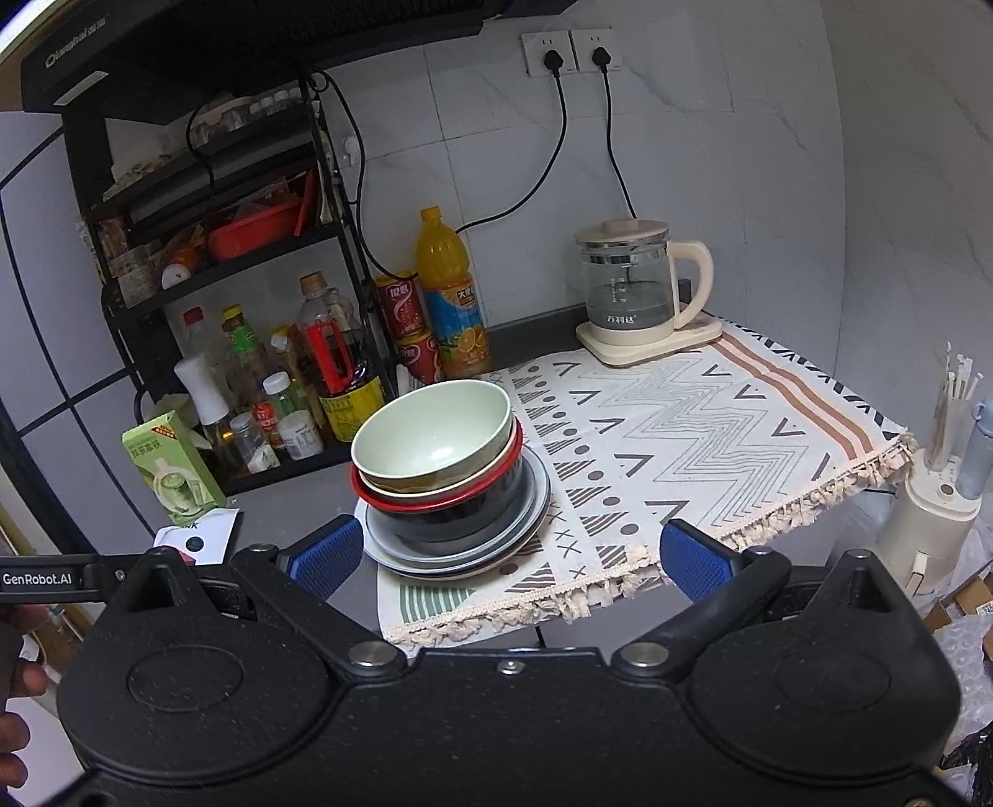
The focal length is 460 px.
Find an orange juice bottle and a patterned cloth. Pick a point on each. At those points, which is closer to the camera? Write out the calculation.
Orange juice bottle: at (442, 259), depth ≈ 66.2 cm
Patterned cloth: at (736, 438), depth ≈ 50.4 cm
Comparison: 50.4 < 66.2
Closer to the camera: patterned cloth
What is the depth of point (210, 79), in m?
0.393
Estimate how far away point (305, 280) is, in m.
0.548
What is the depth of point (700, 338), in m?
0.697
